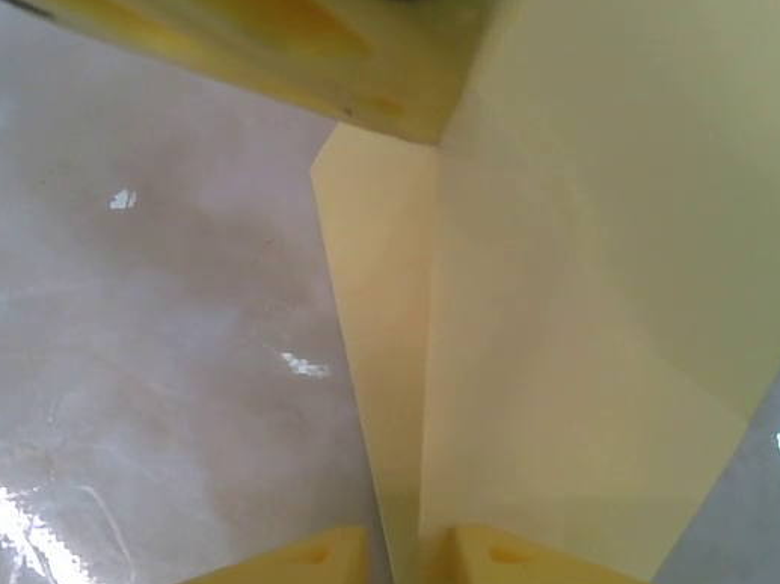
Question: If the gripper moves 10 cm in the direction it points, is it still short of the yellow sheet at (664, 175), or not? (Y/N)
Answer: N

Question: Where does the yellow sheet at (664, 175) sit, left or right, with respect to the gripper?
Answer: right

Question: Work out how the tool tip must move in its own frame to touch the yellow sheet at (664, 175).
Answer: right 5.1 cm, up 4.9 cm, forward 5.0 cm

